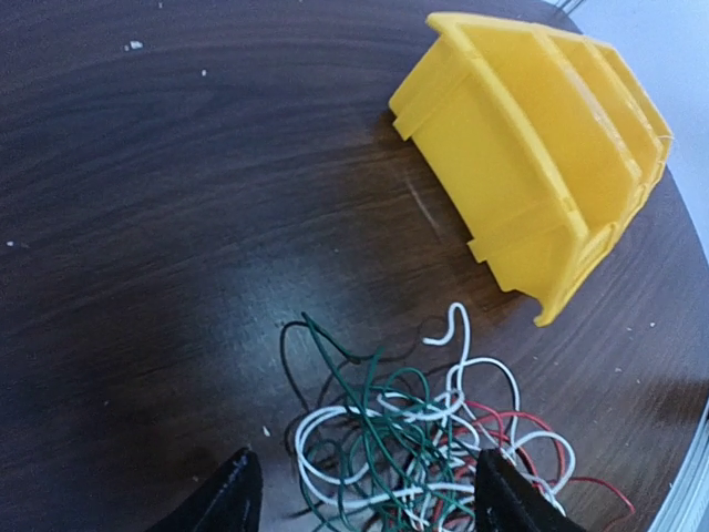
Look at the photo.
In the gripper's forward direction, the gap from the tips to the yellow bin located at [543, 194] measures ten centimetres.
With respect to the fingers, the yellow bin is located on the right.
